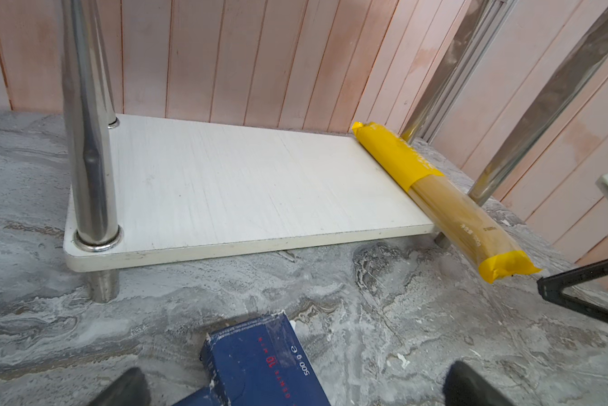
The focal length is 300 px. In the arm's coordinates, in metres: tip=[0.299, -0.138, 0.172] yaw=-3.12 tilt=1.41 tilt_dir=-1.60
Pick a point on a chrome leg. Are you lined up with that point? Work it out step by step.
Chrome leg: at (600, 39)
Where the gripper would land if lowered vertically: below the picture
Error right in the picture ≈ 0.293 m
Error up in the picture ≈ 0.296 m
Picture right, in the arm's axes = (cos(yaw), sin(yaw)) = (cos(-3.12), sin(-3.12)) = (-1.000, -0.022)
Picture up, in the arm's axes = (-sin(yaw), cos(yaw)) = (0.022, -1.000)
Move = error right · picture right + error up · picture up = 0.293 · (-1.000, -0.022) + 0.296 · (0.022, -1.000) = (-0.286, -0.302) m
Goal = tip + move = (0.299, -0.138) + (-0.286, -0.302) = (0.013, -0.440) m
Length of the move = √((-0.286)² + (-0.302)²) = 0.416 m
Lined up (within 0.02 m)? 0.416 ≥ 0.02, so no
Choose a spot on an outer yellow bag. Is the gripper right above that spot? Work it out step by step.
Outer yellow bag: at (489, 248)
Where the gripper would land if lowered vertically: below the picture
Error right in the picture ≈ 0.254 m
Error up in the picture ≈ 0.202 m
Picture right, in the arm's axes = (cos(yaw), sin(yaw)) = (cos(-3.12), sin(-3.12)) = (-1.000, -0.022)
Picture up, in the arm's axes = (-sin(yaw), cos(yaw)) = (0.022, -1.000)
Move = error right · picture right + error up · picture up = 0.254 · (-1.000, -0.022) + 0.202 · (0.022, -1.000) = (-0.250, -0.208) m
Goal = tip + move = (0.299, -0.138) + (-0.250, -0.208) = (0.049, -0.346) m
Length of the move = √((-0.250)² + (-0.208)²) = 0.325 m
Lined up (within 0.02 m)? 0.325 ≥ 0.02, so no
